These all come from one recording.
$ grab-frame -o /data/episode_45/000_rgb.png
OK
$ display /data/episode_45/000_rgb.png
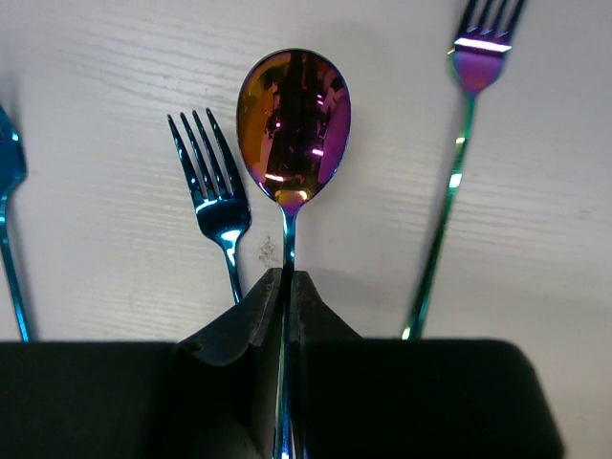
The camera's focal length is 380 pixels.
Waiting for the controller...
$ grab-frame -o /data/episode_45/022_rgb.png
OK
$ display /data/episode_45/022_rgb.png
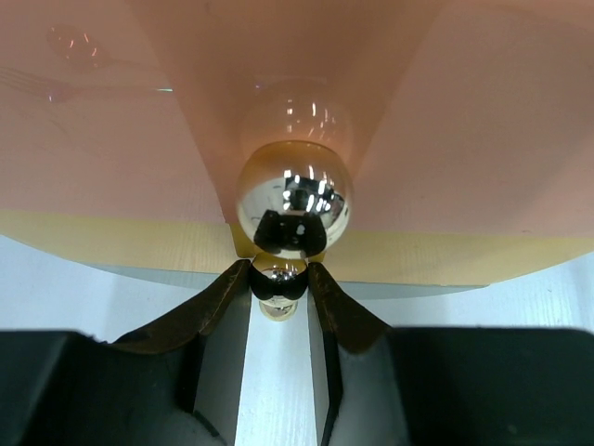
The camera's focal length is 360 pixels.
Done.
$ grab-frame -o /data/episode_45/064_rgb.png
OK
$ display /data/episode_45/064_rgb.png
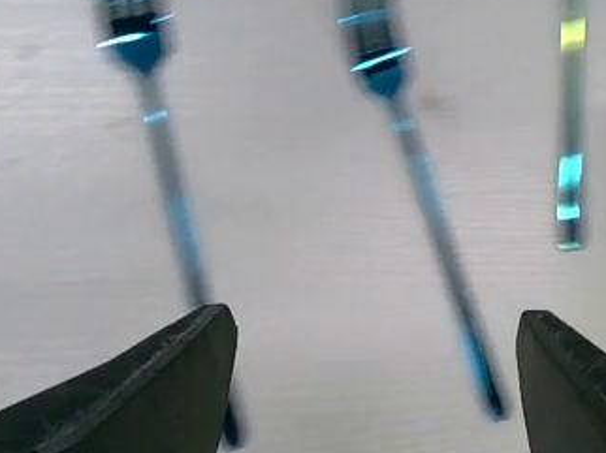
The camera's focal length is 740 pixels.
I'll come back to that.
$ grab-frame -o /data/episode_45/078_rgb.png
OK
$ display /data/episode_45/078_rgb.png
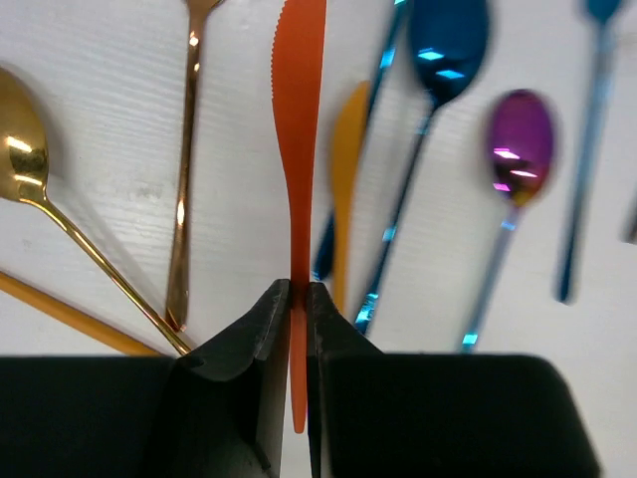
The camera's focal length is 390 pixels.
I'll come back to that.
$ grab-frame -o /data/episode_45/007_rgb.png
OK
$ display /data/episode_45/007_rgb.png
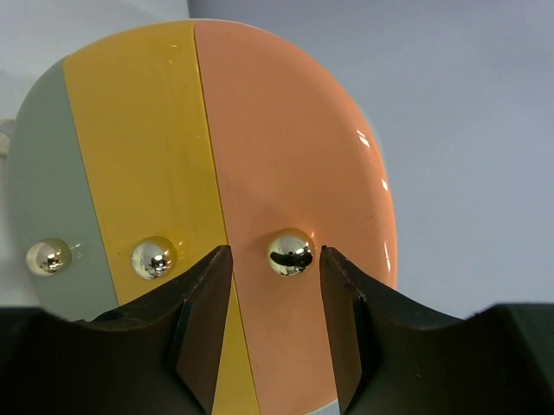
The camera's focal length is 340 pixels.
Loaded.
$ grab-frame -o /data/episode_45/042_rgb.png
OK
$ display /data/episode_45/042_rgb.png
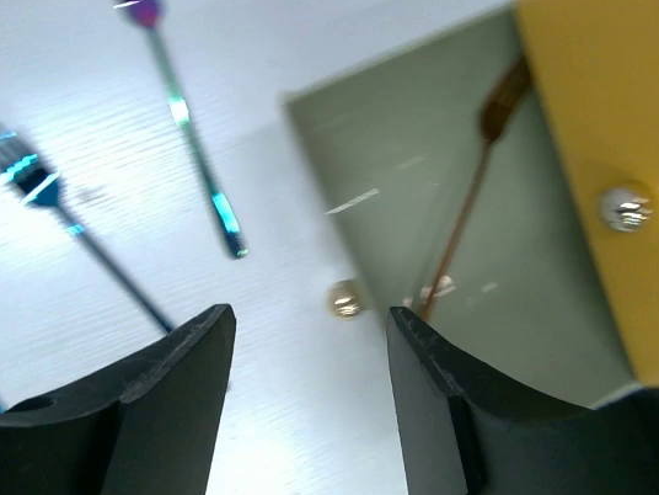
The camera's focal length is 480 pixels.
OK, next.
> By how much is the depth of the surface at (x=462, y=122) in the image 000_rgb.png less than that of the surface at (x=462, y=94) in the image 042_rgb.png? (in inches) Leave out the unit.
6.7
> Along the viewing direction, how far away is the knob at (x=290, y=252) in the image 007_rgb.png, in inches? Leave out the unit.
5.9
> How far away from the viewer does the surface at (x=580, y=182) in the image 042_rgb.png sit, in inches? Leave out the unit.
10.5
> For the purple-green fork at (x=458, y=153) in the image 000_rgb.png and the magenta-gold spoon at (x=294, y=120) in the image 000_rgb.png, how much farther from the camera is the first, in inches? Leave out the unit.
1.3
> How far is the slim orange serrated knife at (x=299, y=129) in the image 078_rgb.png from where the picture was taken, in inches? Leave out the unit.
4.4
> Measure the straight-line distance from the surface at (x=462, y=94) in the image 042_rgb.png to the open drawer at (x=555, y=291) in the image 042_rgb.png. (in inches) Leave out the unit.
6.1
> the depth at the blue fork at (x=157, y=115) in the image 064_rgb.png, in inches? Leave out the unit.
11.8
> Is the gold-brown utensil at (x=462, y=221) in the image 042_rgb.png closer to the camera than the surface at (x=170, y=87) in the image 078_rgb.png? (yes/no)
no
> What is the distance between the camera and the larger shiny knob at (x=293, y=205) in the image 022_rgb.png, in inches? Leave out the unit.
3.7
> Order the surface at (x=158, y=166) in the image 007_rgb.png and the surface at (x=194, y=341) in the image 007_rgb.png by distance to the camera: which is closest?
surface at (x=194, y=341) in the image 007_rgb.png
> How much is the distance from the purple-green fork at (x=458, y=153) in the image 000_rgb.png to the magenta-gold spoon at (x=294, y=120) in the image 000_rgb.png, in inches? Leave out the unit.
3.0
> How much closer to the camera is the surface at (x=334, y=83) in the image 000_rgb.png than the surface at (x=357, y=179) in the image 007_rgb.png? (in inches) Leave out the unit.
1.0
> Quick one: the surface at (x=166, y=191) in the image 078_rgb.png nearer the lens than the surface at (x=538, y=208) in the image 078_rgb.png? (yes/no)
yes
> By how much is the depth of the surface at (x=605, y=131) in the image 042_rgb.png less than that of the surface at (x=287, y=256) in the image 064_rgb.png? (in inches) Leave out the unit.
2.9
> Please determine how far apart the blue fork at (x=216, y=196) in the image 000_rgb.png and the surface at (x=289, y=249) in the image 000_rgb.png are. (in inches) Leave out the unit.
1.8
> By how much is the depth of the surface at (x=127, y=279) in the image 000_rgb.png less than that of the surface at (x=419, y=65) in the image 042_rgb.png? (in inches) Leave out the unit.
5.9
